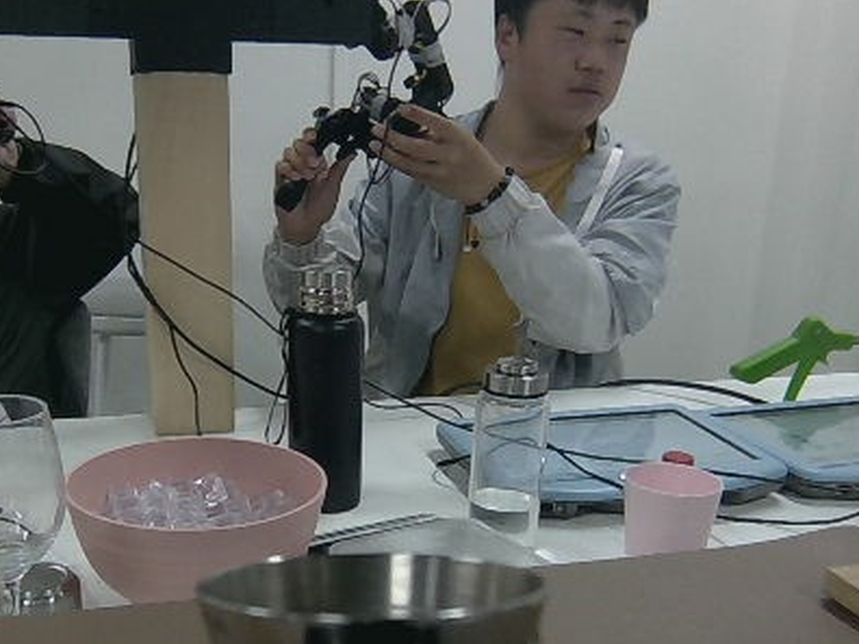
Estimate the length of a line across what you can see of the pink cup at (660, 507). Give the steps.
Real span ≈ 6.8 cm
Opposite edges: (626, 509), (717, 506)
Apparent span = √((717 - 626)² + (509 - 506)²) = 91 px
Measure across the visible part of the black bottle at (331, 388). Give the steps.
Real span ≈ 6.5 cm
Opposite edges: (289, 388), (361, 388)
Apparent span = 361 - 289 = 72 px
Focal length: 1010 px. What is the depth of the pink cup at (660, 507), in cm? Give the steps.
Distance from the camera = focal length × real span / apparent span = 1010 × 6.8 / 91 = 75.5 cm
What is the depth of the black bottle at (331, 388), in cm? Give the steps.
Distance from the camera = focal length × real span / apparent span = 1010 × 6.5 / 72 = 91.2 cm
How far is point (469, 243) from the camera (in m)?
1.436
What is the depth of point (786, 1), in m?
2.625
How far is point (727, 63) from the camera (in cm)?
264.0
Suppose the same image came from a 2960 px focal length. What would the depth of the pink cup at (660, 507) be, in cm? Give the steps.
Distance from the camera = focal length × real span / apparent span = 2960 × 6.8 / 91 = 221.2 cm
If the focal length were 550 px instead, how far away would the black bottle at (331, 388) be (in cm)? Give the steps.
Distance from the camera = focal length × real span / apparent span = 550 × 6.5 / 72 = 49.7 cm
